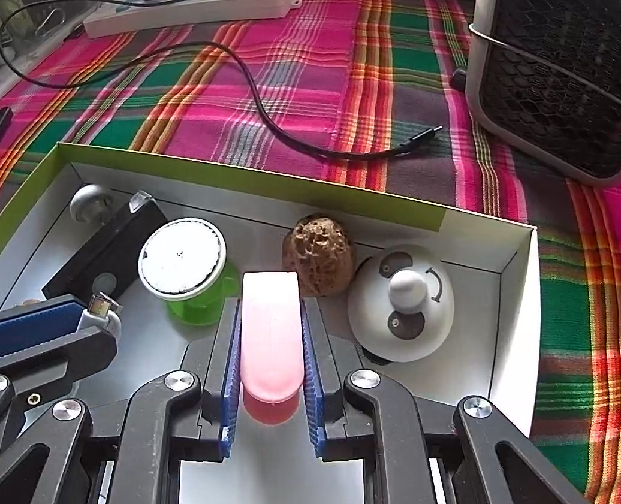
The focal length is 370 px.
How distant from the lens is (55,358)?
0.317ft

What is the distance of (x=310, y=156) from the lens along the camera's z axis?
0.626ft

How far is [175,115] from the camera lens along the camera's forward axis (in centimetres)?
21.5

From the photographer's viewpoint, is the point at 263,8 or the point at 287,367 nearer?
the point at 287,367

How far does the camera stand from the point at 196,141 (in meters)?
0.203

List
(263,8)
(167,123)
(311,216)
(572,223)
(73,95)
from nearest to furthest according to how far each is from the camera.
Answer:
(311,216) < (572,223) < (167,123) < (73,95) < (263,8)

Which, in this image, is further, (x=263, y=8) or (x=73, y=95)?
(x=263, y=8)

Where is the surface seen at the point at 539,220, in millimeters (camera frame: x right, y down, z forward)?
(119, -13, 163)

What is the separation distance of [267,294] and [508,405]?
0.090 m

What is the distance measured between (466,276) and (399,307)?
0.146 feet

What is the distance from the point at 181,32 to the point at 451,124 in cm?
26.8

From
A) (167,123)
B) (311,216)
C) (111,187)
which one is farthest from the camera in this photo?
(167,123)

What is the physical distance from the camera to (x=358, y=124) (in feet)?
0.675

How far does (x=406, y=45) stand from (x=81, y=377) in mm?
303

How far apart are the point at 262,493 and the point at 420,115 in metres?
0.210

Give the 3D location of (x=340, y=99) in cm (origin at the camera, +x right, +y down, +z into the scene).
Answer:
(2.0, -9.5, 21.8)

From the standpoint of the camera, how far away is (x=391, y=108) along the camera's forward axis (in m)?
0.211

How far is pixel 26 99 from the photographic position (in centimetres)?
26.9

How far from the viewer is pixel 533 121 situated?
161 mm

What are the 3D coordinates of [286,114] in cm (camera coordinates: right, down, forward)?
(-1.3, -8.3, 21.3)

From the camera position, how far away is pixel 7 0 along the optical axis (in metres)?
0.283

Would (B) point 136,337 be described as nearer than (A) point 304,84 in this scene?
Yes

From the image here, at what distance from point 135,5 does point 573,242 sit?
44.6 cm
